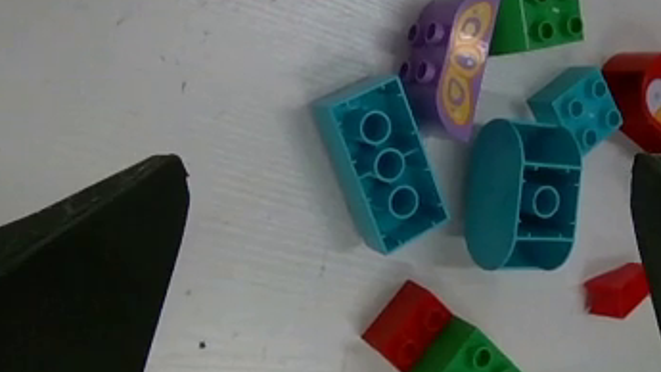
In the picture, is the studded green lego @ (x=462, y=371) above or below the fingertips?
Below.

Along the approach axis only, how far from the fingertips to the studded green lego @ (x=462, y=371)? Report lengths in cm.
About 1.7 cm.

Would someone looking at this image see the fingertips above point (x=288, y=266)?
Yes.

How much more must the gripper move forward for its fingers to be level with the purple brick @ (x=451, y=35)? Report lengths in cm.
About 11.9 cm.

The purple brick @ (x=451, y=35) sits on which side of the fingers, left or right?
Right.

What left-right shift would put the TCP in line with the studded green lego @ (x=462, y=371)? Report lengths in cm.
1.8 cm to the right.

